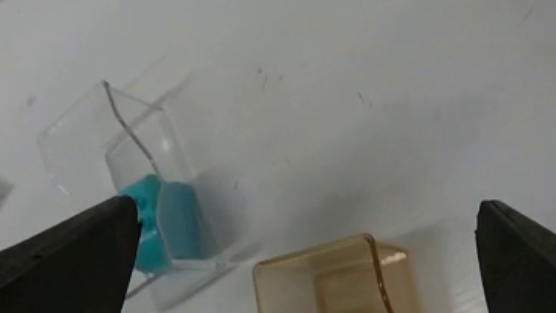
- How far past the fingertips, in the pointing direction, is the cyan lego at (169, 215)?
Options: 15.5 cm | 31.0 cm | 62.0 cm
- 15.5 cm
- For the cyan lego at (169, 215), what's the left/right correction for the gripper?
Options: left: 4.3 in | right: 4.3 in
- left: 4.3 in
